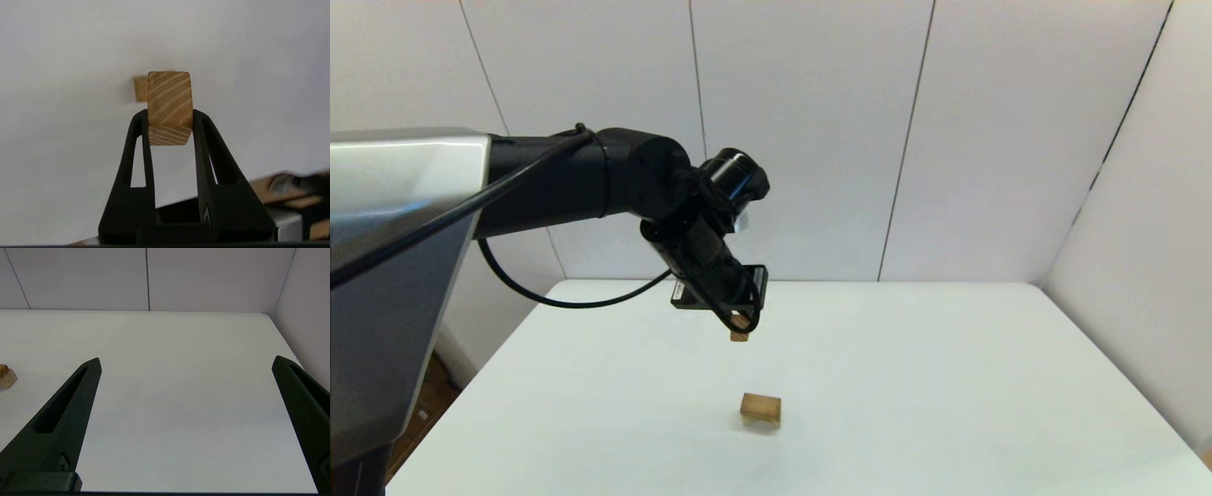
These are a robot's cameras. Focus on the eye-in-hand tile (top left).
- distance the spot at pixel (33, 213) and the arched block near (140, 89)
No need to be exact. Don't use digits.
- twenty-six centimetres
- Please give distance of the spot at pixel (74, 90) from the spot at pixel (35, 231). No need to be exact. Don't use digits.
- twenty-five centimetres
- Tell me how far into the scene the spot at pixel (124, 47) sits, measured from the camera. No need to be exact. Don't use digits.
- thirty centimetres
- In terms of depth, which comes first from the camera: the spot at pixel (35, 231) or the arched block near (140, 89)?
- the arched block near (140, 89)
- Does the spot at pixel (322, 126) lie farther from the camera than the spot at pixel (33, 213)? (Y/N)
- Y
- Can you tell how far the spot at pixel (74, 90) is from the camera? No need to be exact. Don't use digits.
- thirty centimetres
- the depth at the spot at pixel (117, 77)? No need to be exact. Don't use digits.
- thirty-one centimetres
